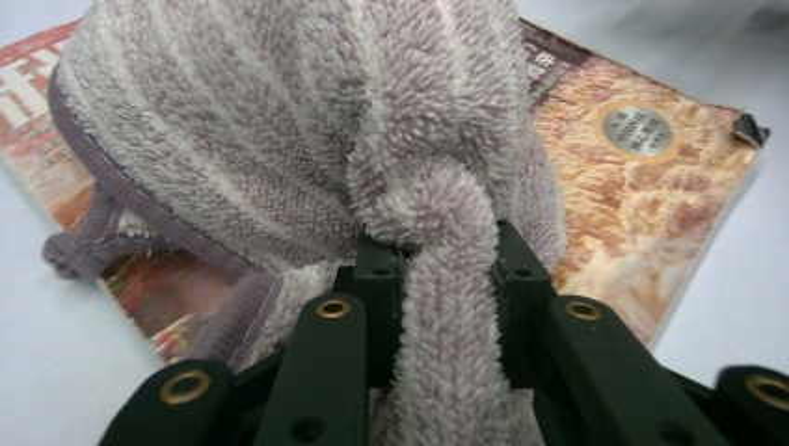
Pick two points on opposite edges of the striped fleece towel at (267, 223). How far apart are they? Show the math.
Physical size ≈ 12.2 cm
Edges: (84, 223), (562, 223)
Size in pixels = 562 - 84 = 478 px
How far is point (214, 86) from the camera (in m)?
0.083
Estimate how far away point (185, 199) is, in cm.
9.1
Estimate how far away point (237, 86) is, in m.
0.083
